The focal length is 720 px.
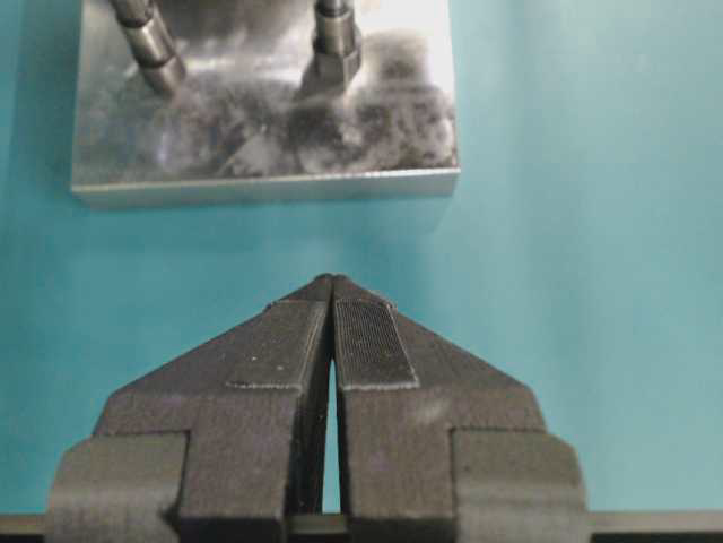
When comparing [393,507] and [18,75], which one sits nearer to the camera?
[393,507]

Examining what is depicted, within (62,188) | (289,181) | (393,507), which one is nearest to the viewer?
(393,507)

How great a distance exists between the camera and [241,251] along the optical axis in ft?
0.896

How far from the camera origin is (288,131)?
0.262m

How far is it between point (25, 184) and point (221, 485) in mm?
246

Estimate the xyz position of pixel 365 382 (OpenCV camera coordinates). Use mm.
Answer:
(2, 14, 86)

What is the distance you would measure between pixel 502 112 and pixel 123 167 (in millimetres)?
146

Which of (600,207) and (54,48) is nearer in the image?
(600,207)

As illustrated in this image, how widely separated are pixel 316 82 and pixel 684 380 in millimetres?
171

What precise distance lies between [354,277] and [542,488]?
19.8 centimetres

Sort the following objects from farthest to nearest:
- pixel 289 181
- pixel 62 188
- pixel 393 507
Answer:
pixel 62 188 > pixel 289 181 > pixel 393 507

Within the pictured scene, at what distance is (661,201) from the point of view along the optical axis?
27.2 centimetres

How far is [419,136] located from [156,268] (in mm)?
110

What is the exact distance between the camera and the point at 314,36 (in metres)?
0.253

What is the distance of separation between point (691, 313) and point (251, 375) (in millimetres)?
219

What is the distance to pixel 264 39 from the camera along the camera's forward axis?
0.272 metres

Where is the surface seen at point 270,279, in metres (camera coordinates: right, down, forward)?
(-0.029, 0.005, 0.270)

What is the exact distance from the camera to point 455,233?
272mm

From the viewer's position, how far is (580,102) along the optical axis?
0.928 ft

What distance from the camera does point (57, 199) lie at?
0.281 metres

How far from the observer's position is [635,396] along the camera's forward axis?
255mm

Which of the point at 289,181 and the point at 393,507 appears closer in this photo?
the point at 393,507

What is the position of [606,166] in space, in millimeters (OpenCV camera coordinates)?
(99, -39, 276)
